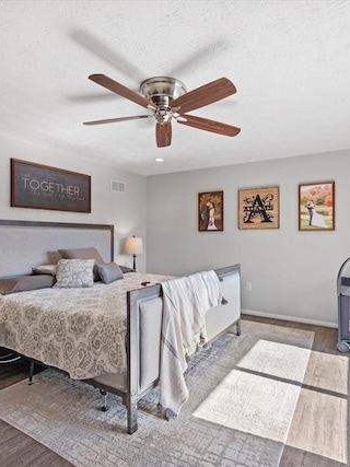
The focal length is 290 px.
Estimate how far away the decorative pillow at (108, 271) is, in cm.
359.5
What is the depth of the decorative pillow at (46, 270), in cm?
343.6
